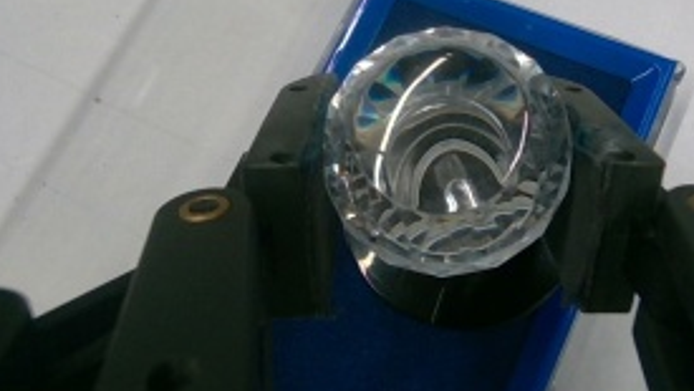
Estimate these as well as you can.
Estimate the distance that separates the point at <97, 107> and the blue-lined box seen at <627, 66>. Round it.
0.16 meters
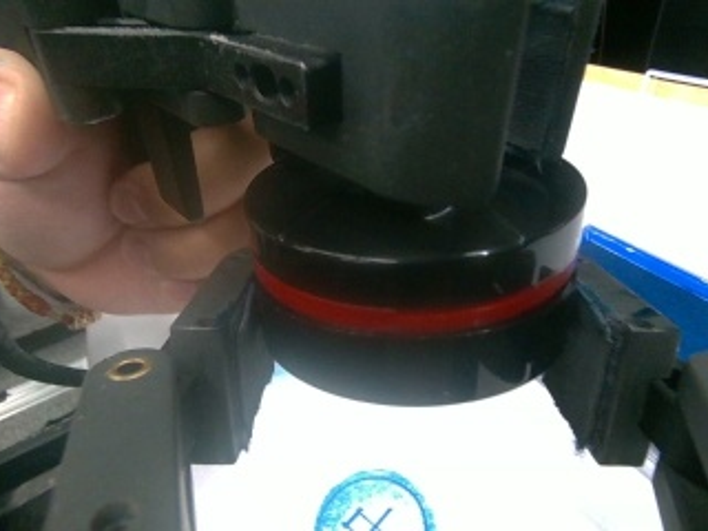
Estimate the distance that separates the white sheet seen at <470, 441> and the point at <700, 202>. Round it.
0.23 meters
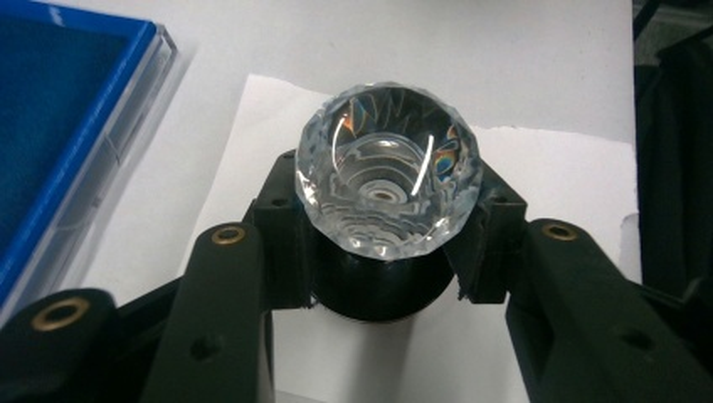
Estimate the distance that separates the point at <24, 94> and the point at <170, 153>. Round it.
0.05 meters
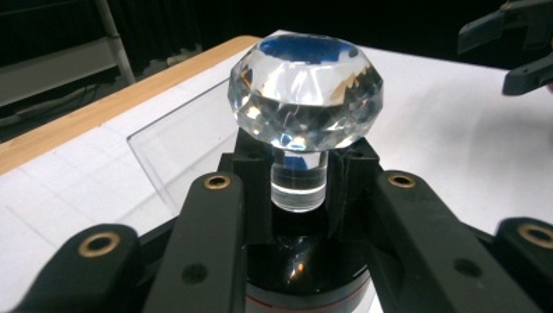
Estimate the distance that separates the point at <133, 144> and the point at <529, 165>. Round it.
0.35 meters
